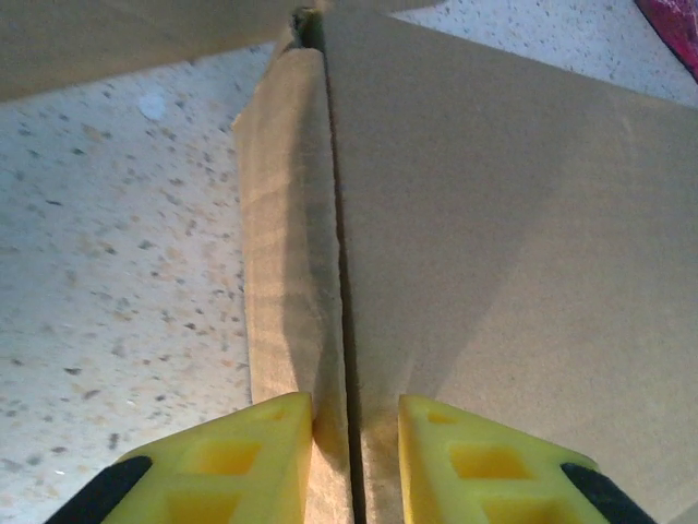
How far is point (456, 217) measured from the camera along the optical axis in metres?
0.114

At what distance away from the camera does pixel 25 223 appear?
0.347 ft

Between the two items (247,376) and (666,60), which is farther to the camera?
(666,60)

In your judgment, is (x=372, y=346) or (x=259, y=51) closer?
(x=372, y=346)

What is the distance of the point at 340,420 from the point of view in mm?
88

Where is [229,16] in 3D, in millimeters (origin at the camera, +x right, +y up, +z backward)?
(-38, 78, -135)

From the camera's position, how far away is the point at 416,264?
4.13 inches

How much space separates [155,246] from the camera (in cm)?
12.1

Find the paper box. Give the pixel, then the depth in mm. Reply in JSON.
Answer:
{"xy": [491, 241], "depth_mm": 119}

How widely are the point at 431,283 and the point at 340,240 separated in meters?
0.027

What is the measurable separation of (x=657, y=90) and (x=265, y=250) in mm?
315

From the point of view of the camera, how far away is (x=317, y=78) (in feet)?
0.325

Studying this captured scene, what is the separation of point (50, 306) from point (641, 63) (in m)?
0.353

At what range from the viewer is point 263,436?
0.071 meters

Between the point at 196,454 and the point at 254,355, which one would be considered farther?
the point at 254,355

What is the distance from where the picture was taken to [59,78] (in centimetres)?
11.0

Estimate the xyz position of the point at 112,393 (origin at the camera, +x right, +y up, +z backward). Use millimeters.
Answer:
(-64, -36, -114)
